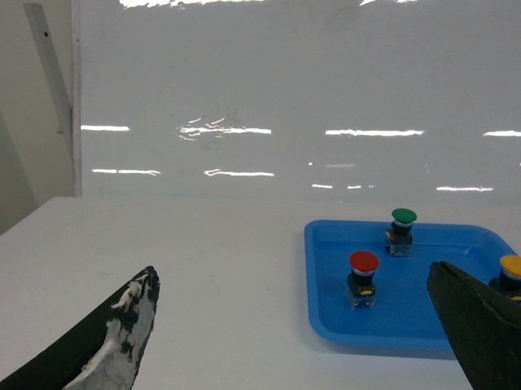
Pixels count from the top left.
Nudging the round red-capped push button at pixel (364, 262) sideways with fingers on its left side in the camera's view: toward the gripper or away from the gripper? Away from the gripper.
Which way would you flick the yellow cap at pixel (509, 262), right or left from the camera's view, to widen its gap to the round red-capped push button at pixel (364, 262)? Right.
